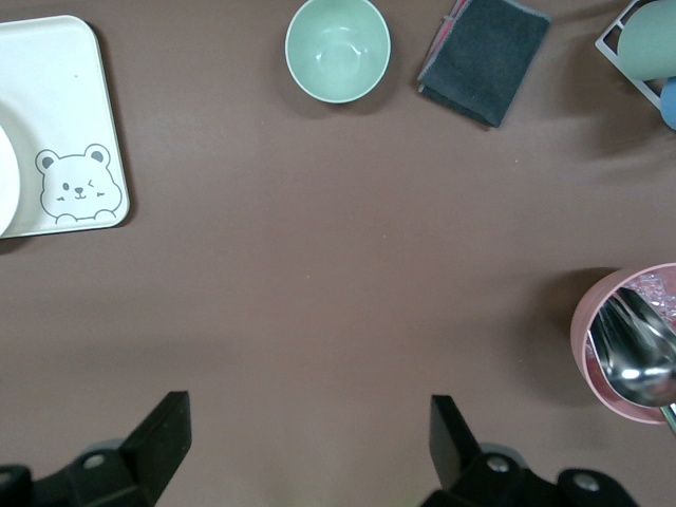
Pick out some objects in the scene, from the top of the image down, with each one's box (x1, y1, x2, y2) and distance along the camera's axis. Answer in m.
- mint green bowl: [285, 0, 391, 104]; 0.497 m
- dark gray folded cloth: [418, 0, 550, 127]; 0.489 m
- light green cup: [617, 0, 676, 80]; 0.432 m
- white bear tray: [0, 16, 129, 238]; 0.539 m
- white plate: [0, 127, 20, 236]; 0.554 m
- pink cup: [570, 263, 676, 424]; 0.491 m
- metal spoon: [589, 287, 676, 434]; 0.496 m

